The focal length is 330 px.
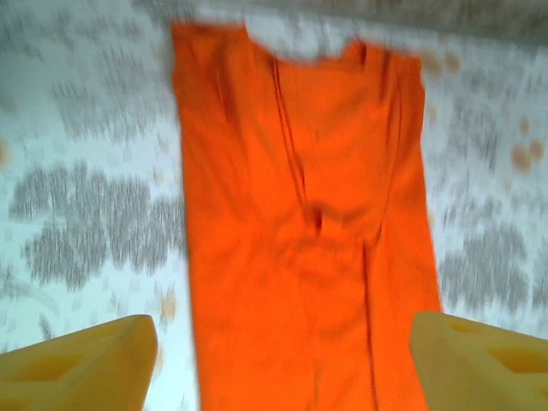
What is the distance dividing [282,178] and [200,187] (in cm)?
7.3

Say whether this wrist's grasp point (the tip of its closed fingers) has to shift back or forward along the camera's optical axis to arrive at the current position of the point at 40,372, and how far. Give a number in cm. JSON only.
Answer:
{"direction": "back", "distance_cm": 2.4}

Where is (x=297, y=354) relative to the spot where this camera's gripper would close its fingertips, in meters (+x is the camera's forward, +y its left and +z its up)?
(0.178, -0.015, -0.087)

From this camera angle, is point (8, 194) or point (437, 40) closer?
point (8, 194)

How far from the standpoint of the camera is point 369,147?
0.341 metres

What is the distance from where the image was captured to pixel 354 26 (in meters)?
0.377

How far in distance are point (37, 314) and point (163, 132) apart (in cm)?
15.9

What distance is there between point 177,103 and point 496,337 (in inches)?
10.82

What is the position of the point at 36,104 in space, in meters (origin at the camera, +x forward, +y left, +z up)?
(0.244, 0.178, 0.075)

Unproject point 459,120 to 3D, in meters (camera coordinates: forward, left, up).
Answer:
(0.413, -0.228, 0.107)

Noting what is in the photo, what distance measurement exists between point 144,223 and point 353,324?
0.649ft

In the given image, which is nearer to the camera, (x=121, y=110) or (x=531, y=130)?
(x=121, y=110)

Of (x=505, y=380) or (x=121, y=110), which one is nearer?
(x=505, y=380)

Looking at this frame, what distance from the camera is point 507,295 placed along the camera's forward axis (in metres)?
0.386

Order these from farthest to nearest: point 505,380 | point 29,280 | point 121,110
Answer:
point 121,110 > point 29,280 > point 505,380

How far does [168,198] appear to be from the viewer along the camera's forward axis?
26.6 centimetres

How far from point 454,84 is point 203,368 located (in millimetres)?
433

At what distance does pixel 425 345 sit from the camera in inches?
3.35

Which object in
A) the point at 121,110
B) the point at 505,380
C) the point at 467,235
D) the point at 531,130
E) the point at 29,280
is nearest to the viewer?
the point at 505,380

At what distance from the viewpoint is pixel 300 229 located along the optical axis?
293 millimetres

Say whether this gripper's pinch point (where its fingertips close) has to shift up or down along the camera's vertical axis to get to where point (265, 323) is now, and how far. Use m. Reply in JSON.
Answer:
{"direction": "down", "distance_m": 0.060}

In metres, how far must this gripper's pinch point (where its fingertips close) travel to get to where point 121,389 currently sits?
0.042

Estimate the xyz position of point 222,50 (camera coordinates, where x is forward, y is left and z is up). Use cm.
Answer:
(29.4, 4.9, 13.7)

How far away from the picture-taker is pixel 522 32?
1.661ft

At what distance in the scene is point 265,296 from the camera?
0.888ft

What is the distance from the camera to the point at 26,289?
0.724 ft

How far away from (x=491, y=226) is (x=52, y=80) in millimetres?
469
